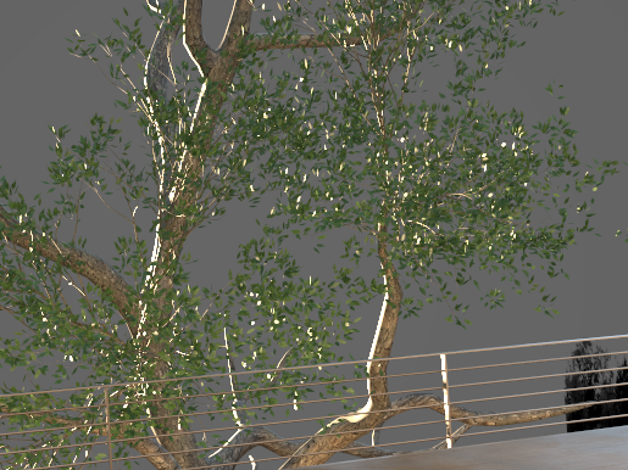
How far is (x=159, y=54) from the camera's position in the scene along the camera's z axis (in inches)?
594

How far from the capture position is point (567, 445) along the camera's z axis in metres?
1.16

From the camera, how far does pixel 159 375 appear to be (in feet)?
42.9

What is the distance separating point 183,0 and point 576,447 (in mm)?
14824

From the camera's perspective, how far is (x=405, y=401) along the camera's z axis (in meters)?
12.3

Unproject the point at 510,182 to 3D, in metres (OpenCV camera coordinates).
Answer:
(1.34, -0.36, 7.29)

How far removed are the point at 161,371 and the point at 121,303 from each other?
0.96 meters

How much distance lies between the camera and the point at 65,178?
818 centimetres

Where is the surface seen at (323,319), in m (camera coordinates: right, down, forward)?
(0.08, 0.66, 8.41)

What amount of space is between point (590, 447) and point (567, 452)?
0.11 ft

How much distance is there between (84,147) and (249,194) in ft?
4.61

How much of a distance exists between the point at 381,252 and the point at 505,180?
7.84 ft

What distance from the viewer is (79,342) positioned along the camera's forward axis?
6988 millimetres

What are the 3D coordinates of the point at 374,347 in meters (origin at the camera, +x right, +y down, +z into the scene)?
(0.61, 1.12, 10.64)

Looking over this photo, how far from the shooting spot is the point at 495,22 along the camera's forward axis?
913 cm

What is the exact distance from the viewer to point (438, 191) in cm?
884

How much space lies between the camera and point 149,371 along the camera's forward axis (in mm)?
7971
